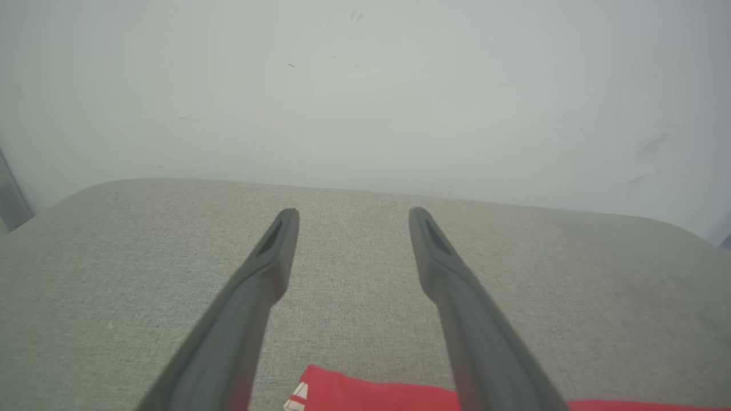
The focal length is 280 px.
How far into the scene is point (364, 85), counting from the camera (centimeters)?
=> 53.1 centimeters
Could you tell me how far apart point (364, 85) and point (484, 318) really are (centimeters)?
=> 52.6 centimeters
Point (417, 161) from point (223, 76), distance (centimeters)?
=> 41.4 centimeters
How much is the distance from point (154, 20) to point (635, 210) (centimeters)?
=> 116.5 centimeters
